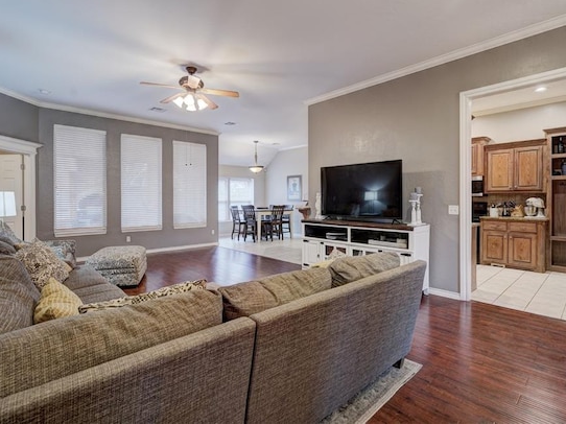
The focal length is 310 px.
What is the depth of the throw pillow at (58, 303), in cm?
134.7
